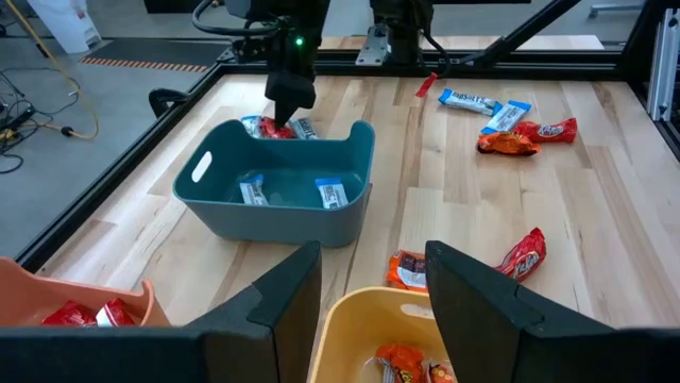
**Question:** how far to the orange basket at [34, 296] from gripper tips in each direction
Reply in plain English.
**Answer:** About 312 millimetres left, 151 millimetres down and 181 millimetres forward.

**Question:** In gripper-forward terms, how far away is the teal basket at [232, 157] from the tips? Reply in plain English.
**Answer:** Approximately 335 millimetres.

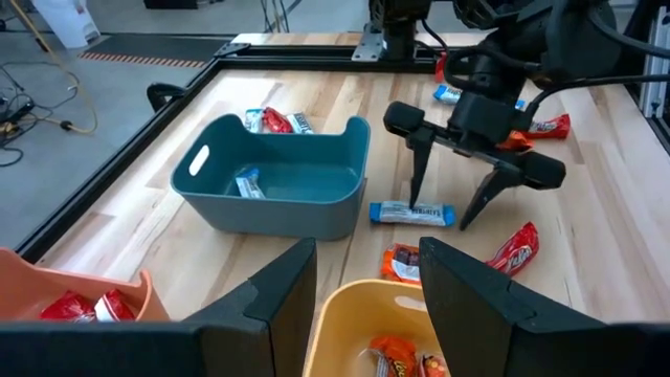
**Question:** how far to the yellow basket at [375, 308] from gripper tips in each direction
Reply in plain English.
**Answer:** About 19 millimetres right, 121 millimetres down and 122 millimetres forward.

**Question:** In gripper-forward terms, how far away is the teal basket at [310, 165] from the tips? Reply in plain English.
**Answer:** Approximately 340 millimetres.

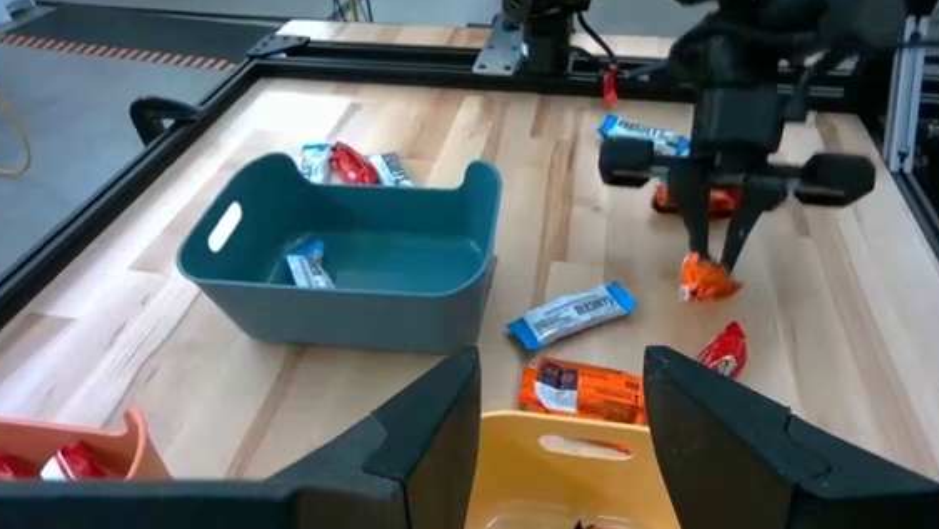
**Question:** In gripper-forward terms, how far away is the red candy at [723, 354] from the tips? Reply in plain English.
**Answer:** Approximately 220 millimetres.

